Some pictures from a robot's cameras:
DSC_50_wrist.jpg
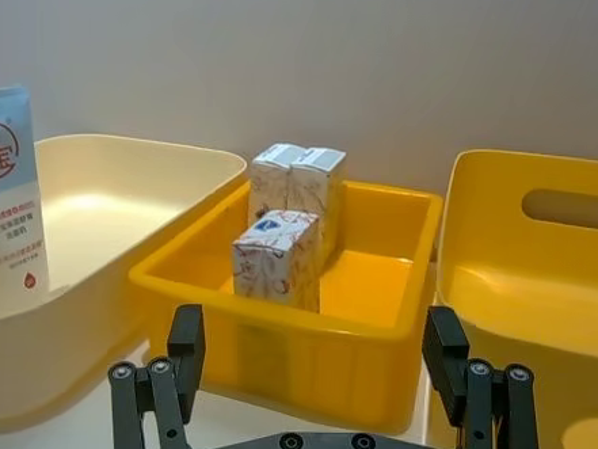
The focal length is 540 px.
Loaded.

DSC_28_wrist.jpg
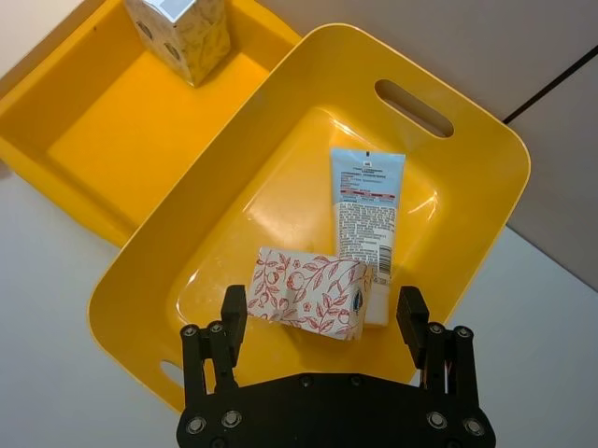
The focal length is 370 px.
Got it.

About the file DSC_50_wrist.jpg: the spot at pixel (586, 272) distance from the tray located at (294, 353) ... 30.3 cm
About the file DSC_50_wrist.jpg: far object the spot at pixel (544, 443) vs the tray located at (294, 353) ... The tray located at (294, 353)
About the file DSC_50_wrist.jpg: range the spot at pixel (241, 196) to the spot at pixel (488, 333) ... 29.9 cm
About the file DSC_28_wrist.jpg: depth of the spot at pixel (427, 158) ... 36.2 cm
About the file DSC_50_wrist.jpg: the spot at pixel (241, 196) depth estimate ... 47.3 cm
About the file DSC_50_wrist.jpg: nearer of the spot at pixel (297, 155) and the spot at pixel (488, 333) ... The spot at pixel (488, 333)
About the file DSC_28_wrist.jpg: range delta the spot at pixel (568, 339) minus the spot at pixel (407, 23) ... 10.2 cm
